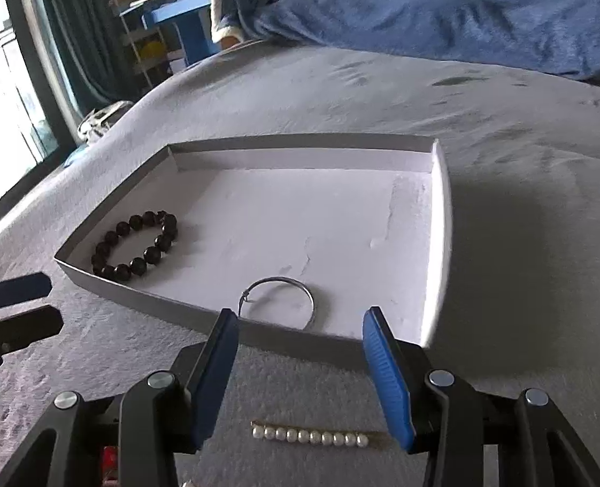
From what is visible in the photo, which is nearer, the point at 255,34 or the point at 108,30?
the point at 255,34

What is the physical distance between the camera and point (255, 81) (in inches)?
24.31

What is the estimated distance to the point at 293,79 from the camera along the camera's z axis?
58.0 cm

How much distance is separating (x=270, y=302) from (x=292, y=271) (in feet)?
0.09

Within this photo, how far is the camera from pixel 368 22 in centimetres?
72.9

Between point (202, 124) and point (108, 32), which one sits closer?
point (202, 124)

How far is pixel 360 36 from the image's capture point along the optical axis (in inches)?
29.61

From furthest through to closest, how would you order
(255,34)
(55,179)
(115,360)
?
(255,34) → (55,179) → (115,360)

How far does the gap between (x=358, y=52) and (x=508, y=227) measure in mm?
711

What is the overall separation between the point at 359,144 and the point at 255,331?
191 mm

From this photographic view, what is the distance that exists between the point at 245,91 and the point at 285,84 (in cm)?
7.8

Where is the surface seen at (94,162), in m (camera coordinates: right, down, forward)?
(-0.330, -0.128, 0.444)

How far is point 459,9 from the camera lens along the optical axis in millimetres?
601

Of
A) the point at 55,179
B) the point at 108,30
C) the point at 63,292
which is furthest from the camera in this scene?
the point at 108,30

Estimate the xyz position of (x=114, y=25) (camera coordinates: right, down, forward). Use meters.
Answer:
(-1.161, -1.354, 1.477)

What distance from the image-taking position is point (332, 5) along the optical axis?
2.495 ft

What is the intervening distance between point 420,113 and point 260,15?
0.74 meters

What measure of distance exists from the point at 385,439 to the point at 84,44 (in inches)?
85.54

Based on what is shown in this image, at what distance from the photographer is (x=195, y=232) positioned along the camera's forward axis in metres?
0.27

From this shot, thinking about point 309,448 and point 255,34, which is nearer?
point 309,448

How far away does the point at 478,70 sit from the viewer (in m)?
0.53

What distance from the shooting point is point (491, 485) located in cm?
9.9

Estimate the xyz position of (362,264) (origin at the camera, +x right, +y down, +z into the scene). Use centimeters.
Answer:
(4.1, 1.4, 21.3)
